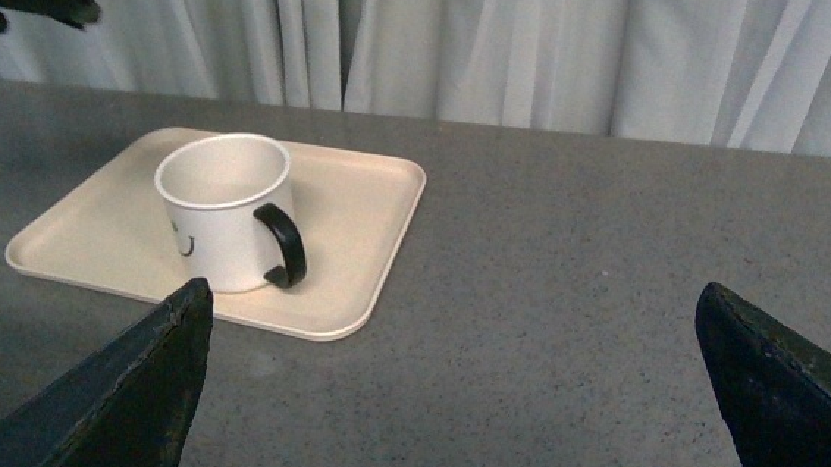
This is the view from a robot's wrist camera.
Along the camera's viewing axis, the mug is 485 millimetres out.
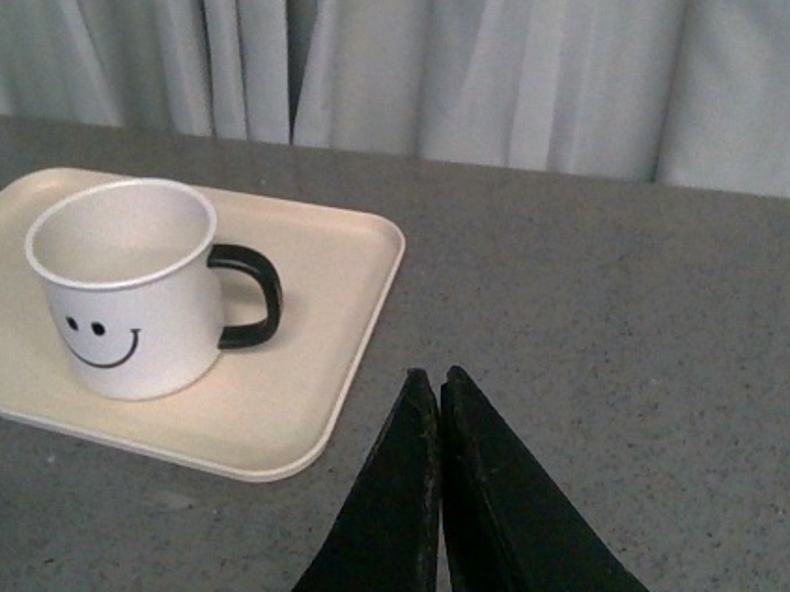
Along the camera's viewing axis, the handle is 386 millimetres out.
